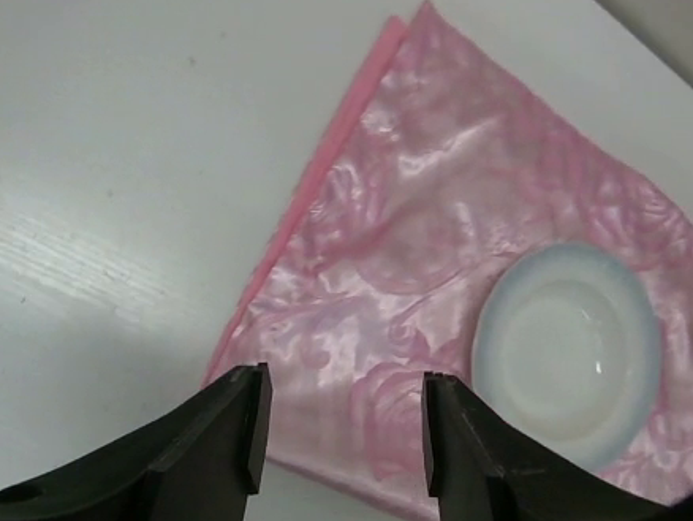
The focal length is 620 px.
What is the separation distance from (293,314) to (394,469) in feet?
0.507

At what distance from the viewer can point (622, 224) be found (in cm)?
59.5

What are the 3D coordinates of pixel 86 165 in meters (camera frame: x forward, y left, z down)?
(0.443, 0.181, -0.065)

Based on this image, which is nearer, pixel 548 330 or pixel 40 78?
pixel 40 78

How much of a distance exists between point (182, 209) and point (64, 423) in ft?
0.561

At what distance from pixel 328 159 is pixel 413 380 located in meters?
0.195

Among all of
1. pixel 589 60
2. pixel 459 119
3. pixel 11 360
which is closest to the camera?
pixel 11 360

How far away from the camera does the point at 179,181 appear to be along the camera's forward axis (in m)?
0.465

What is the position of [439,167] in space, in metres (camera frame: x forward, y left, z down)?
(0.535, -0.079, -0.078)

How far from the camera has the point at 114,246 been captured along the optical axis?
44.5 cm

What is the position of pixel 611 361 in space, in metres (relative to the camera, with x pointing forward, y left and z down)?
(0.573, -0.251, 0.096)

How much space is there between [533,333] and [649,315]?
0.119m

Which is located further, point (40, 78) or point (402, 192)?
point (402, 192)

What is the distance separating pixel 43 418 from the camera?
419 mm

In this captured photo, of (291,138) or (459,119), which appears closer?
(291,138)

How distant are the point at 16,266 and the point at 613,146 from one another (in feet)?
1.755

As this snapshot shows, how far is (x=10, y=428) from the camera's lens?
41.1cm

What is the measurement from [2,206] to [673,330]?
612 millimetres

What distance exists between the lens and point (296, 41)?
1.662 ft

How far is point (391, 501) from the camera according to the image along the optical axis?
49.8 cm

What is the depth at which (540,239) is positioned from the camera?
1.837ft

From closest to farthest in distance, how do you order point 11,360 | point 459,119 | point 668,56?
point 11,360
point 459,119
point 668,56

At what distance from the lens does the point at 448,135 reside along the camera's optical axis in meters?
0.540
